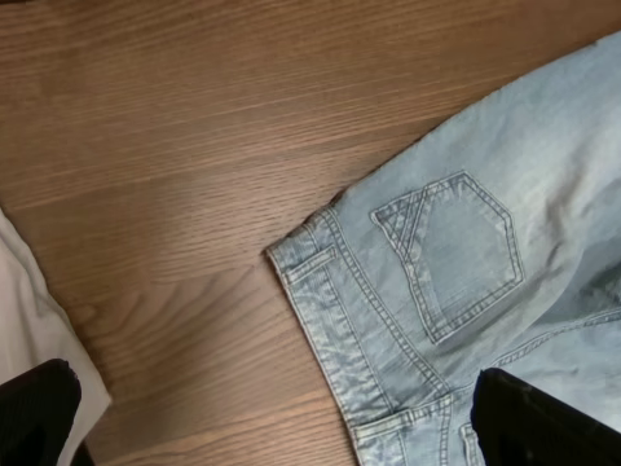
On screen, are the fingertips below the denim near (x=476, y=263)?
yes
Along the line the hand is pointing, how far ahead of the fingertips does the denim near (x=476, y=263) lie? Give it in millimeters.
275 millimeters
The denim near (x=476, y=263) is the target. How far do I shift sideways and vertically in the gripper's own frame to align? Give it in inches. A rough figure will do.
8 inches to the right / 5 inches down
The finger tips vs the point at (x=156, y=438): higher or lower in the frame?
higher
